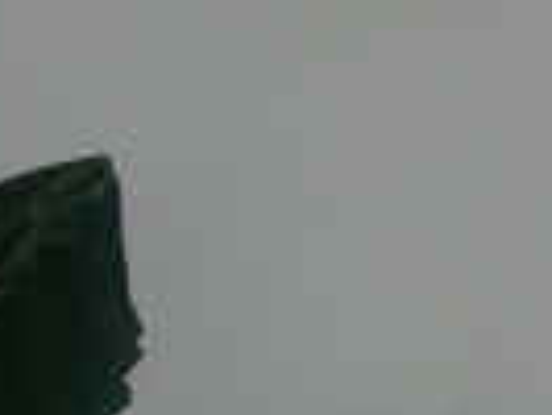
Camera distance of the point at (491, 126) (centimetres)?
25.4 centimetres

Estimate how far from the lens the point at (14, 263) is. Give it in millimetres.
81 millimetres

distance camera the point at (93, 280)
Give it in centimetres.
9.0 centimetres

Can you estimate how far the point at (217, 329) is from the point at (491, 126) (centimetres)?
9.7 centimetres

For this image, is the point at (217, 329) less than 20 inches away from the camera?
Yep

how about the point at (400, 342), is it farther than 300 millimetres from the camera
Nope

